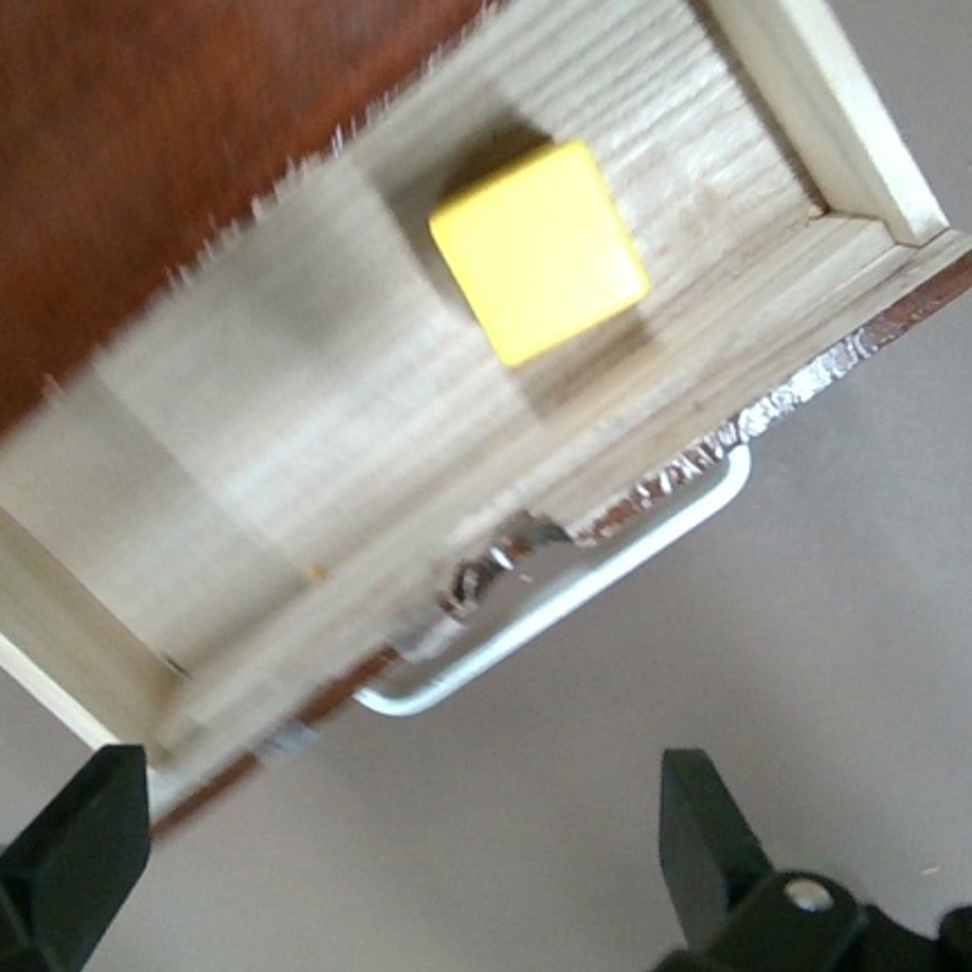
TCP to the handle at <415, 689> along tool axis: 0.168 m
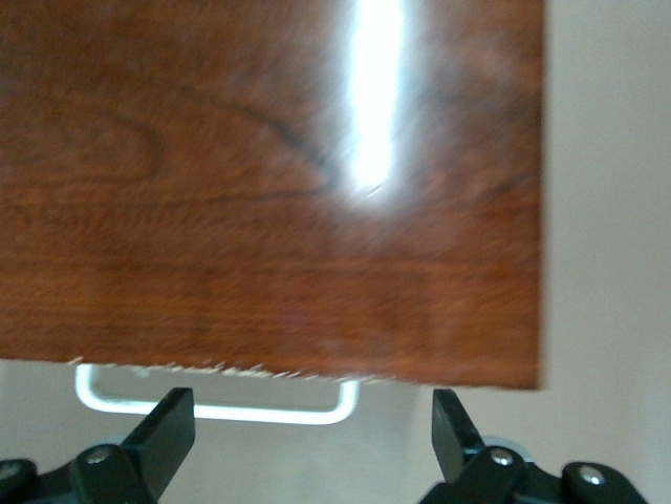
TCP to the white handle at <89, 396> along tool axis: 0.206 m
